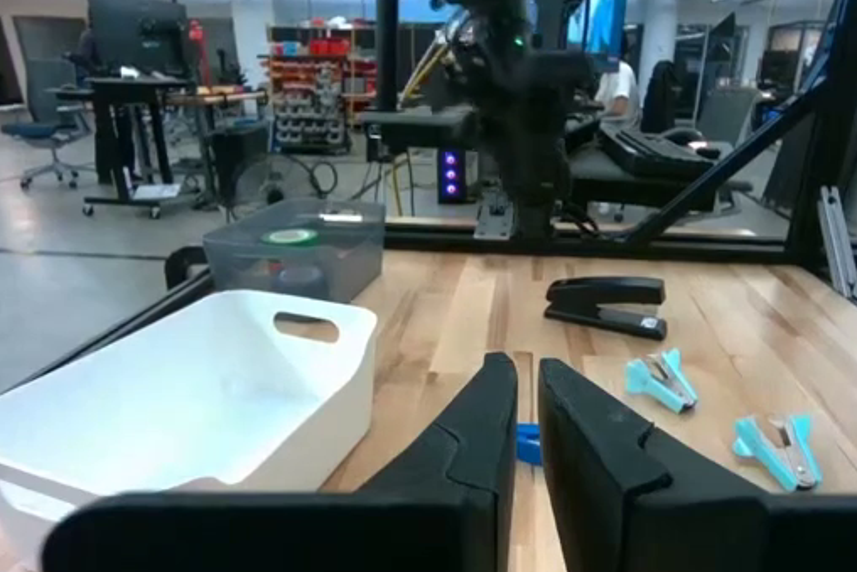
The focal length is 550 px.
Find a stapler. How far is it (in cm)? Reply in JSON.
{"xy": [579, 296], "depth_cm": 56.2}
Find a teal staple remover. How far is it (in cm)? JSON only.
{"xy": [653, 372], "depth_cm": 47.5}
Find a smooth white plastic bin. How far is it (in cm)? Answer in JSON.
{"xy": [215, 405], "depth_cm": 38.7}
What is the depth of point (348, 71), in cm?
373.4
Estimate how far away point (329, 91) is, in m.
3.74
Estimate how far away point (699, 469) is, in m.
0.06
